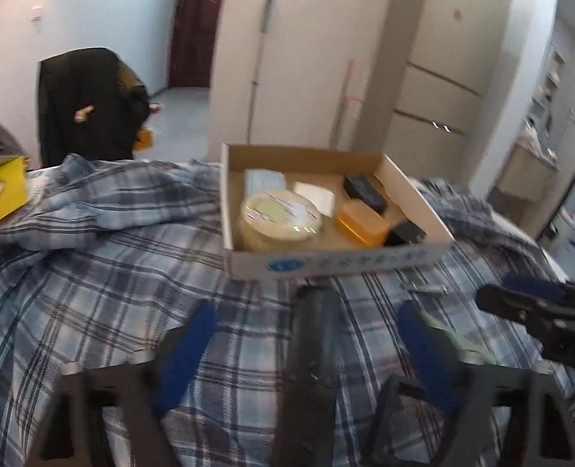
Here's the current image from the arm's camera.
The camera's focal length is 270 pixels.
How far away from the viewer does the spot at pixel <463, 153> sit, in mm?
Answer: approximately 1243 millimeters
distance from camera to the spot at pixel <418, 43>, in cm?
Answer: approximately 87.3 centimeters
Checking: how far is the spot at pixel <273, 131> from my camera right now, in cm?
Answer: approximately 160.2 centimeters
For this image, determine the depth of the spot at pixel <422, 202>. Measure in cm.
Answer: approximately 30.6 centimeters
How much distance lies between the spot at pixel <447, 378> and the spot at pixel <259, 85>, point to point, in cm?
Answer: approximately 164.4 centimeters
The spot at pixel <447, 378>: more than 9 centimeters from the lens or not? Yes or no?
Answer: no
